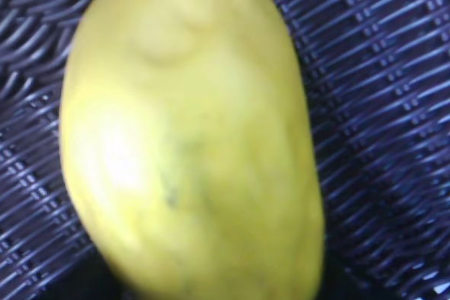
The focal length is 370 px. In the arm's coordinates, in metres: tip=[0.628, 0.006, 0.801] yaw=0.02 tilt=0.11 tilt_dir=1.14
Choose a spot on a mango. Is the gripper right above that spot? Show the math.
Mango: at (192, 175)
Going straight down, the gripper lands at: (216, 271)
Error right in the picture ≈ -0.007 m
Error up in the picture ≈ 0.040 m
Picture right, in the arm's axes = (cos(yaw), sin(yaw)) = (cos(0.02), sin(0.02)) = (1.000, 0.020)
Picture up, in the arm's axes = (-sin(yaw), cos(yaw)) = (-0.020, 1.000)
Move = error right × picture right + error up × picture up = -0.007 × (1.000, 0.020) + 0.040 × (-0.020, 1.000) = (-0.008, 0.040) m
New position = tip + move = (0.628, 0.006) + (-0.008, 0.040) = (0.620, 0.046) m
Length of the move = √((-0.008)² + 0.040²) = 0.041 m
Lined up (within 0.02 m)? 0.041 ≥ 0.02, so no
